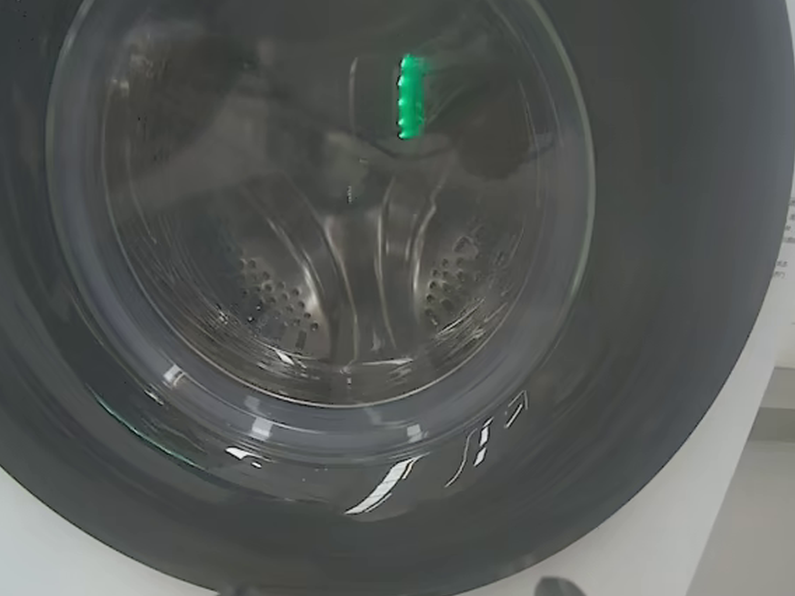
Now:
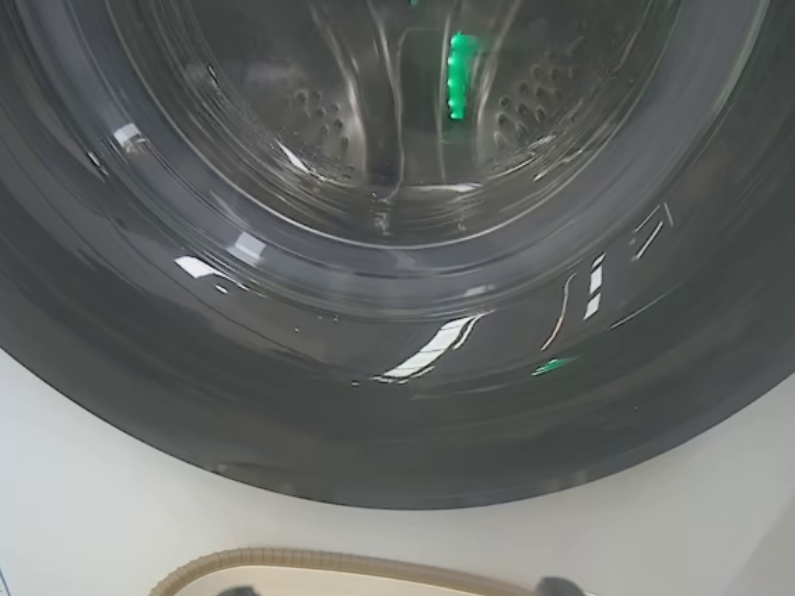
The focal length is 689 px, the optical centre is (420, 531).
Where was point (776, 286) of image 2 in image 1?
[634, 407]
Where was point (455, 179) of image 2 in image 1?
[396, 355]
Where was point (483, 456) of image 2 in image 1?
[444, 556]
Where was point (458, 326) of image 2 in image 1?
[411, 461]
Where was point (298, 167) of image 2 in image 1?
[279, 359]
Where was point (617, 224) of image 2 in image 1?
[518, 375]
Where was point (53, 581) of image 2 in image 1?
out of view
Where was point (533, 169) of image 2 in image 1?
[452, 342]
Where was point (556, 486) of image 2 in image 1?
[504, 572]
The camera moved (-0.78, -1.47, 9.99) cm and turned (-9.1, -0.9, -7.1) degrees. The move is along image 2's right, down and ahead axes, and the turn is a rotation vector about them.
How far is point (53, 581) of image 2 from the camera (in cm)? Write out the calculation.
Same point in image 1: out of view, so can't triangulate
Depth by eye ≈ 50.5 cm
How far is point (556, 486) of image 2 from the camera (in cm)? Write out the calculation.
Same point in image 1: (504, 572)
Lens distortion: small
Corrected for the turn = (504, 572) rotated by (9.1, 0.9, 7.1) degrees = (516, 473)
Shift in x = 516 - 556 = -40 px
Pixels from centre = 516 - 420 = 96 px
Depth = (focal length · move right - pixels from centre · move ahead) / shift = (689 · (-0.78) - 96 · 9.99) / (-40) = (-537.42 - 959.04) / (-40) = -1496.46 / (-40) = 37.4 cm
